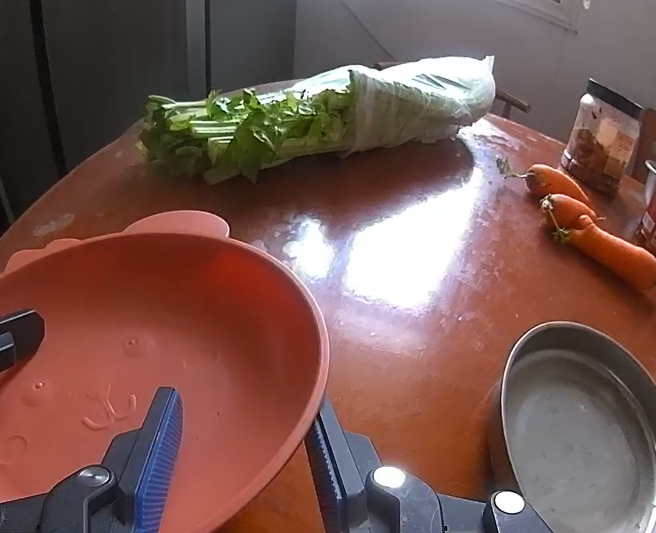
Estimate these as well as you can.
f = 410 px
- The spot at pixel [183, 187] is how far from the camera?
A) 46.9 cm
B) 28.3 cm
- B)
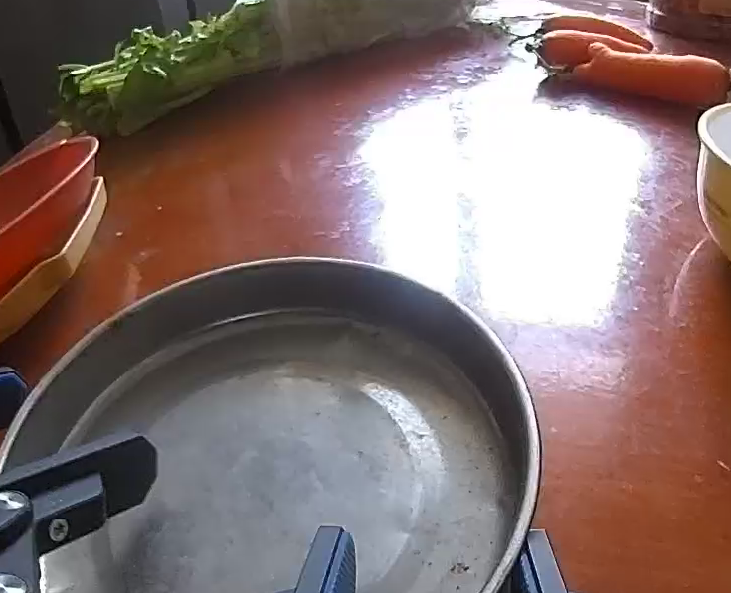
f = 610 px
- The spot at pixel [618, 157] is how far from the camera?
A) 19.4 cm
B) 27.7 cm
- B)
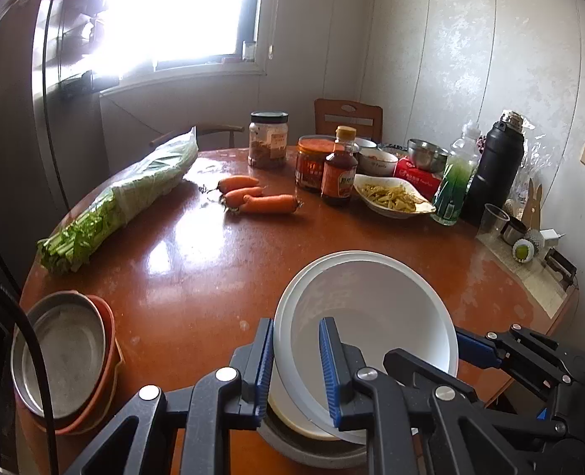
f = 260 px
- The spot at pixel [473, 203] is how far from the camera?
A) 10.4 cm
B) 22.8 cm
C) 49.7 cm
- C)
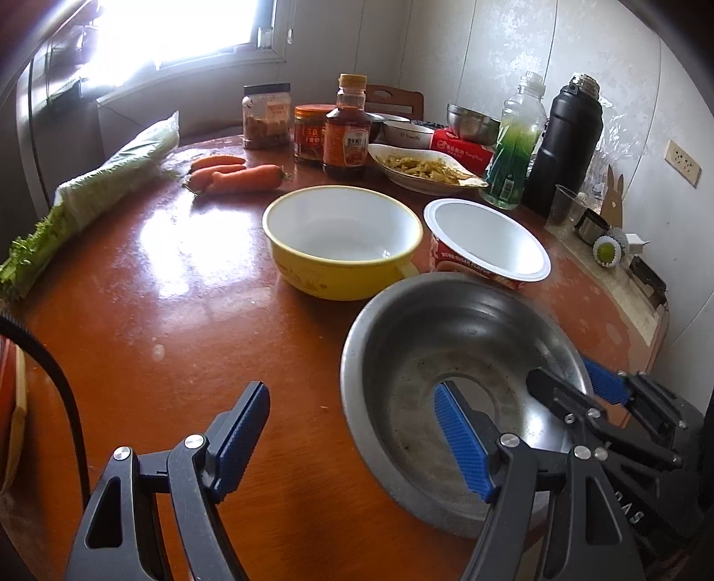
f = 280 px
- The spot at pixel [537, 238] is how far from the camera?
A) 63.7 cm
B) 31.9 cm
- B)
